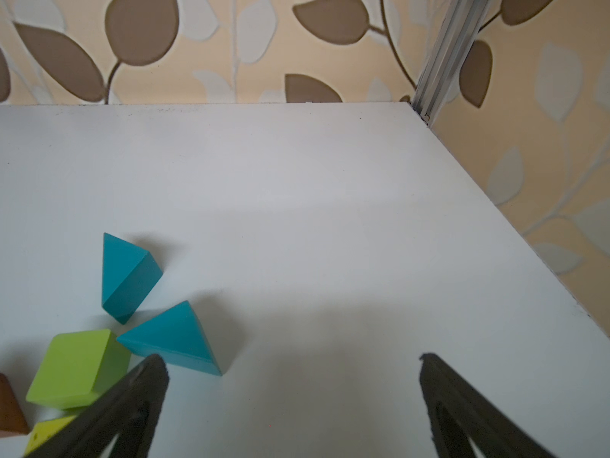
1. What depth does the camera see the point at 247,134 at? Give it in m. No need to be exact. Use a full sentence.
The point at 247,134 appears at a camera distance of 0.35 m.
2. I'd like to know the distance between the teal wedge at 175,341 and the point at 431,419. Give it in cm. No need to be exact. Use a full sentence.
The estimated distance from the point at 431,419 to the teal wedge at 175,341 is 13 cm.
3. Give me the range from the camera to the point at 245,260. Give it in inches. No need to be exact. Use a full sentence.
From the viewpoint of this photo, the point at 245,260 is 9 in away.
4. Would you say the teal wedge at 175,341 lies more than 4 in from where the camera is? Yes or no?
yes
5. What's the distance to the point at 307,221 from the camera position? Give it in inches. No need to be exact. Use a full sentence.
The distance from the camera to the point at 307,221 is 10 in.
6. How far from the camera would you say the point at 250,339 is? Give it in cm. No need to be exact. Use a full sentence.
Measured from the camera, the point at 250,339 is 18 cm away.
